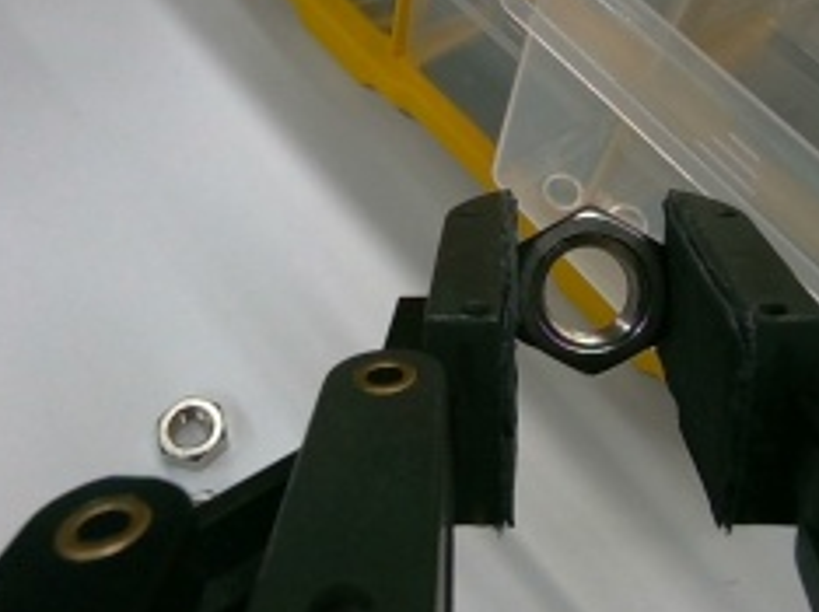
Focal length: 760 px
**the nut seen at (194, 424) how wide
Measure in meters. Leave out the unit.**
0.023

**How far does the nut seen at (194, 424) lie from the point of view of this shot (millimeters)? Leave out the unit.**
263

